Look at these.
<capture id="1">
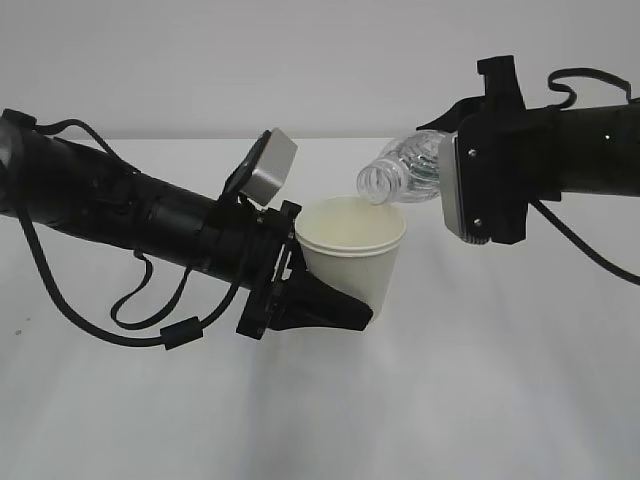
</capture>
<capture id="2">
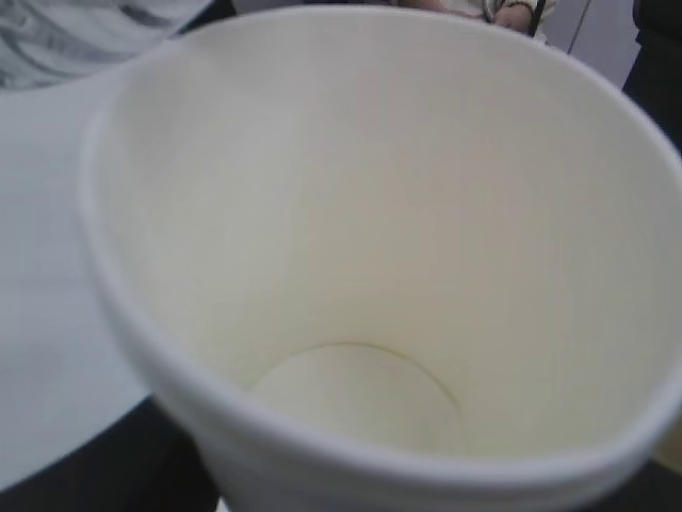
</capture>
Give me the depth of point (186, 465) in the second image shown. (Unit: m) About 0.077 m
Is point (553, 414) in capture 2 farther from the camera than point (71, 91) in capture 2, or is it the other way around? Point (71, 91) in capture 2
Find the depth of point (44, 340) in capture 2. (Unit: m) About 0.276 m
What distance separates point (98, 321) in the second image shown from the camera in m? About 0.290 m
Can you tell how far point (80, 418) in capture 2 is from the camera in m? About 0.246 m
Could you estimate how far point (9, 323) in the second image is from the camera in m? About 0.282 m
